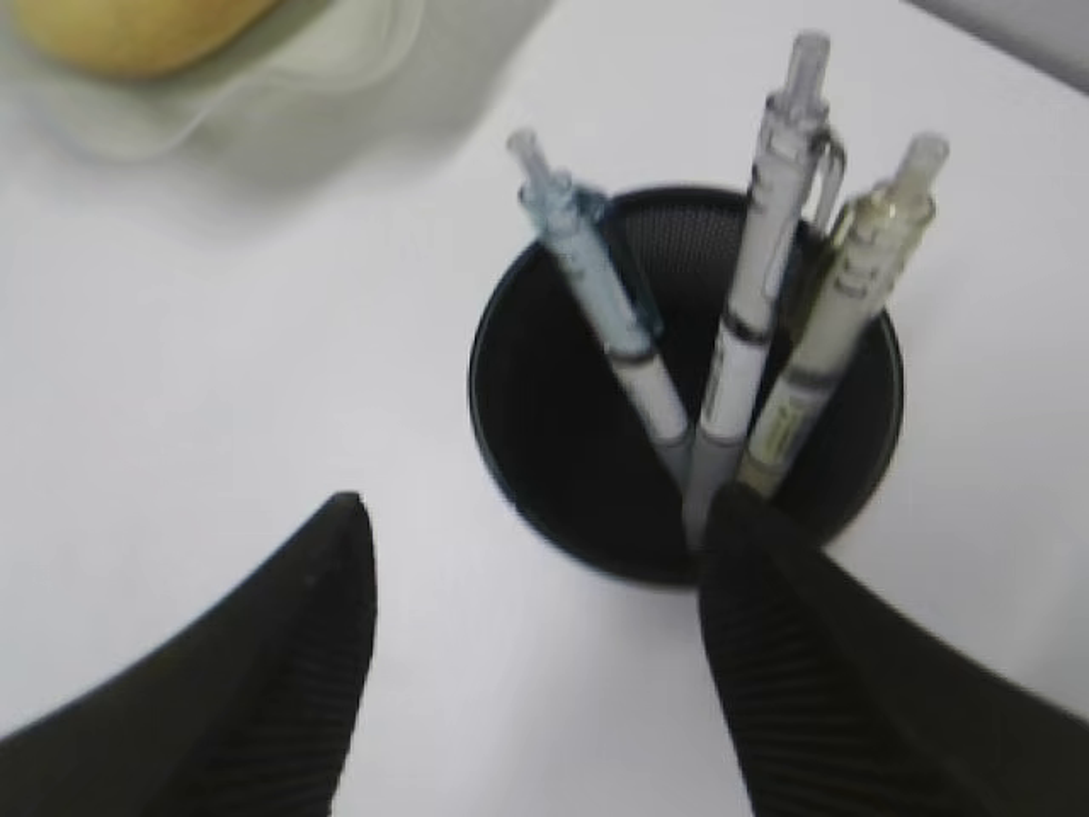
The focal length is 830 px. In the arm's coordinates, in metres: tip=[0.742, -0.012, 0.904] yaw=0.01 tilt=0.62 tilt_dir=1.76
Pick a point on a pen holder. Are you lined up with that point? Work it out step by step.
Pen holder: pixel (569, 455)
Going straight down, the gripper lands at: (560, 547)
Error right in the image ≈ -0.004 m
Error up in the image ≈ 0.024 m
Image right, in the arm's axes = (cos(yaw), sin(yaw)) = (cos(0.01), sin(0.01)) = (1.000, 0.010)
Image up, in the arm's axes = (-sin(yaw), cos(yaw)) = (-0.010, 1.000)
Move = error right × image right + error up × image up = -0.004 × (1.000, 0.010) + 0.024 × (-0.010, 1.000) = (-0.004, 0.024) m
New position = tip + move = (0.742, -0.012) + (-0.004, 0.024) = (0.738, 0.012) m
Distance to move = √((-0.004)² + 0.024²) = 0.024 m
Lined up (within 0.02 m)? 0.024 ≥ 0.02, so no
